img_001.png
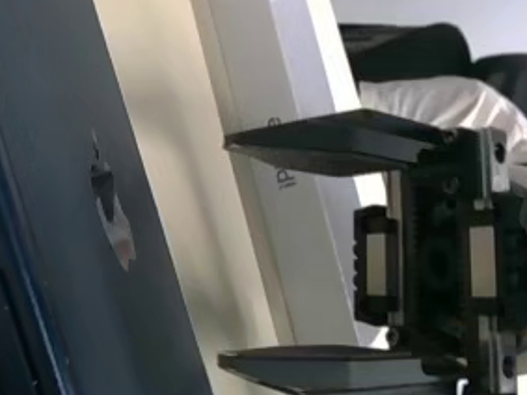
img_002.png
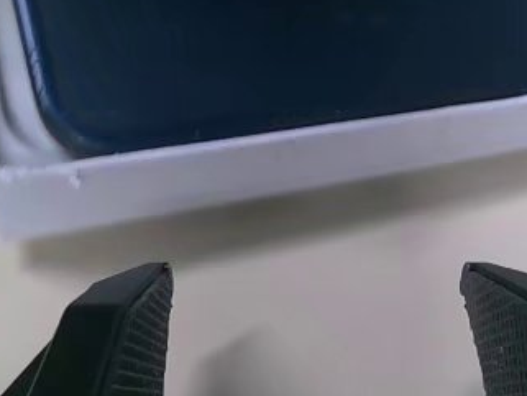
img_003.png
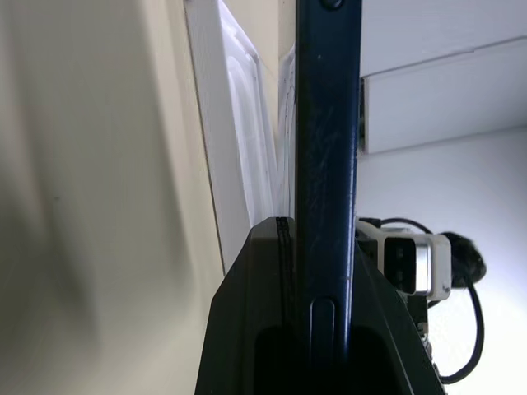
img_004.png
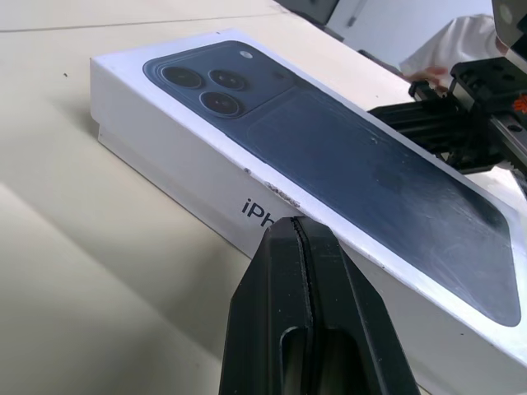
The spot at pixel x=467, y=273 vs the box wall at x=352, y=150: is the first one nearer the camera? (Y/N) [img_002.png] Y
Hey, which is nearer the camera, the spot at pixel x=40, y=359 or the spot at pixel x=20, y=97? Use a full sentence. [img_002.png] Comparing how far the spot at pixel x=40, y=359 and the spot at pixel x=20, y=97 are from the camera, the nearer is the spot at pixel x=40, y=359.
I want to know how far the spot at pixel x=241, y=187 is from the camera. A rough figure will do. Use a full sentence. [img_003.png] The z-distance from the camera to the spot at pixel x=241, y=187 is 8 inches.
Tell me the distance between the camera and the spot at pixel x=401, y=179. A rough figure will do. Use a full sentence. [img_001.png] The spot at pixel x=401, y=179 appears at a camera distance of 10 inches.
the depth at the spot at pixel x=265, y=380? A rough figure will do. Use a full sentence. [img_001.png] The spot at pixel x=265, y=380 is at a depth of 8 inches.
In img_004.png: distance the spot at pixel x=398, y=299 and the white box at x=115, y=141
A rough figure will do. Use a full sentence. From the spot at pixel x=398, y=299 to the white box at x=115, y=141 it is 5 inches.
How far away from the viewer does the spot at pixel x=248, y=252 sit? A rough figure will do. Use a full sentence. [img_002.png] In camera coordinates, the spot at pixel x=248, y=252 has a depth of 5 inches.
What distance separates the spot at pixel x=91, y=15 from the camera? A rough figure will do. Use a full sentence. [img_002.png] Looking through the camera, the spot at pixel x=91, y=15 is about 5 inches away.
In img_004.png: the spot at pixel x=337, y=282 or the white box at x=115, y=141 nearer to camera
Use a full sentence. Checking the spot at pixel x=337, y=282 against the white box at x=115, y=141, the one with less depth is the spot at pixel x=337, y=282.
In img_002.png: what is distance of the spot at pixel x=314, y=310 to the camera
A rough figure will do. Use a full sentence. Seen from the camera, the spot at pixel x=314, y=310 lies at a depth of 5 inches.
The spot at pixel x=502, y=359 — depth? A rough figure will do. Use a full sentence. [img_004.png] The spot at pixel x=502, y=359 has a depth from the camera of 4 inches.
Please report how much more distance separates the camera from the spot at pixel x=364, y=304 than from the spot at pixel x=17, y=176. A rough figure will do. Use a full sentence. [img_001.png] Relative to the spot at pixel x=17, y=176, the spot at pixel x=364, y=304 is further back by 7 inches.
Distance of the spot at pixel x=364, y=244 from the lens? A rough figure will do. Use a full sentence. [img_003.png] The photo places the spot at pixel x=364, y=244 at a depth of 11 inches.
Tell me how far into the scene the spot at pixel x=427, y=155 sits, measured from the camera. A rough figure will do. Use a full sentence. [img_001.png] The distance from the camera to the spot at pixel x=427, y=155 is 9 inches.
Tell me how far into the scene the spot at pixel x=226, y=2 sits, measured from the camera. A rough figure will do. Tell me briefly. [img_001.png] The depth of the spot at pixel x=226, y=2 is 14 inches.
